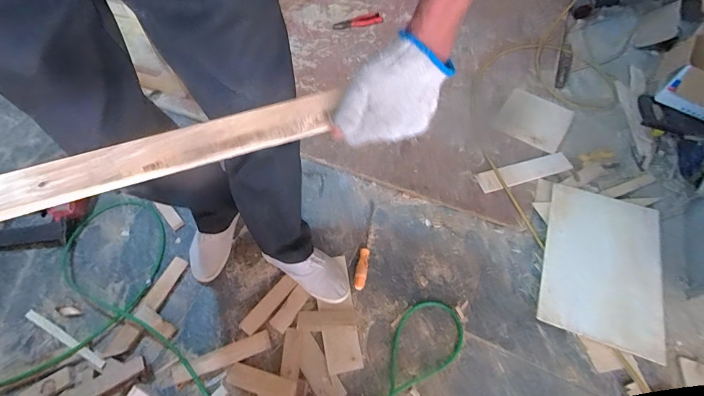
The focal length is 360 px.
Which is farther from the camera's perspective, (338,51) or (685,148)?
(338,51)

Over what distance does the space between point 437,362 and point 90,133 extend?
0.758m

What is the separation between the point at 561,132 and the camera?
1.051 m

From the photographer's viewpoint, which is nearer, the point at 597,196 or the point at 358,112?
the point at 358,112

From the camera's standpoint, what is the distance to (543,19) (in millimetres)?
1318

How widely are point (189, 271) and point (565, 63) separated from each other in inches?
50.41

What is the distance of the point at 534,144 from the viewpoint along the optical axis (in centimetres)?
104.6

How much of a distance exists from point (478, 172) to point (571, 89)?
47.8 centimetres

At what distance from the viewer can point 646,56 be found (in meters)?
1.146

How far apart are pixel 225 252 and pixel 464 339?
0.581 meters

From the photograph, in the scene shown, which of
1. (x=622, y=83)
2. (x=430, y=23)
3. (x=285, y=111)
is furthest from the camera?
(x=622, y=83)

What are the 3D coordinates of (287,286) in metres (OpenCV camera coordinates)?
(-0.155, 0.210, 0.845)

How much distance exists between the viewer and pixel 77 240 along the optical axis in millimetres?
917

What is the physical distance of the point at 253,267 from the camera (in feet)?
2.915

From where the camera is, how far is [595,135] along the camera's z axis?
3.420 ft

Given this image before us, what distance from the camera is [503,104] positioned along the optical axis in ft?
3.755

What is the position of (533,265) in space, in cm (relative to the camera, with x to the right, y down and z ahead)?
(43.0, 16.1, 87.7)

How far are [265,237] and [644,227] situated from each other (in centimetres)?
87.2

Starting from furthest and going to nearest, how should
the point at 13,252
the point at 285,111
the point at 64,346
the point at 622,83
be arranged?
the point at 622,83
the point at 13,252
the point at 64,346
the point at 285,111

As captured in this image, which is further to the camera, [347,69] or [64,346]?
[347,69]

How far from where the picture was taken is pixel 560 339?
78.8cm

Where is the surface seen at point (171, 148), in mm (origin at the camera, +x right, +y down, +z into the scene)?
(-184, -50, 355)

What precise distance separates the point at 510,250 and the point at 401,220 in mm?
273
